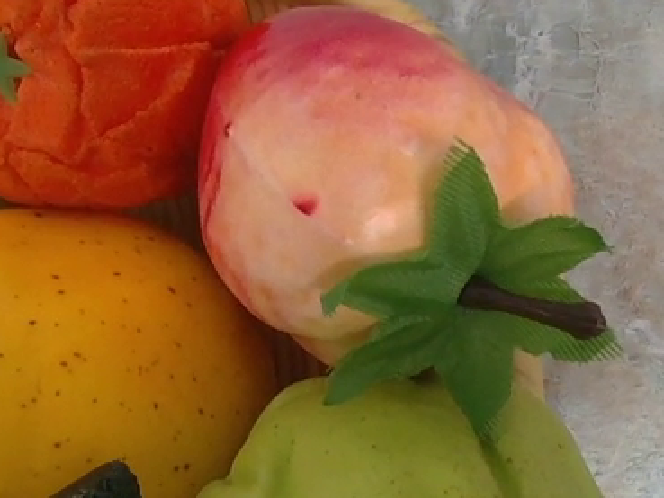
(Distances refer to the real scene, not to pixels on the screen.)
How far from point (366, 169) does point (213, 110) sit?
0.032 meters

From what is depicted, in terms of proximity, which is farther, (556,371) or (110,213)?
(556,371)

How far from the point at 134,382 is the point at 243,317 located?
2.3cm

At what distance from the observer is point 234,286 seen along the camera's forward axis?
111 mm

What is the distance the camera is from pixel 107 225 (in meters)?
0.126

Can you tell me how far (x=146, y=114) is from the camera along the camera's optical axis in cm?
12.1

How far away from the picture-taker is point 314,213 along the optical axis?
3.72 inches

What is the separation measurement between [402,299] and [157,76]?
0.190 ft

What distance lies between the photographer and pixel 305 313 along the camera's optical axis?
3.99 inches

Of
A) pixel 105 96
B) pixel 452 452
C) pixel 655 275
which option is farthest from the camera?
pixel 655 275

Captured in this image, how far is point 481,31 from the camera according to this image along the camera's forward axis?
0.167 m

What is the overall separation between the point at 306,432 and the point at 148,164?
55 millimetres

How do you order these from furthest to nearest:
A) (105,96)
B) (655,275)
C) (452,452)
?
1. (655,275)
2. (105,96)
3. (452,452)

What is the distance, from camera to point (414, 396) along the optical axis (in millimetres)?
105

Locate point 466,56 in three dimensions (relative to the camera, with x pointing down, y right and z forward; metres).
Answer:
(-0.046, 0.033, 0.167)

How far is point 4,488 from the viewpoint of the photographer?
10.3cm

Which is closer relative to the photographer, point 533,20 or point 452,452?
point 452,452

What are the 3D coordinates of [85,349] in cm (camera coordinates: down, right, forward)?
(1.5, -3.6, 10.8)

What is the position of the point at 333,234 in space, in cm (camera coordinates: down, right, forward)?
(-0.2, 0.0, 9.4)

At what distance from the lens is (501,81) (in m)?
0.165

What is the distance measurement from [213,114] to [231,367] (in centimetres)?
4.1

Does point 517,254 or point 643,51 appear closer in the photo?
point 517,254

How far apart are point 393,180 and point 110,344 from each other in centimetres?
4.9
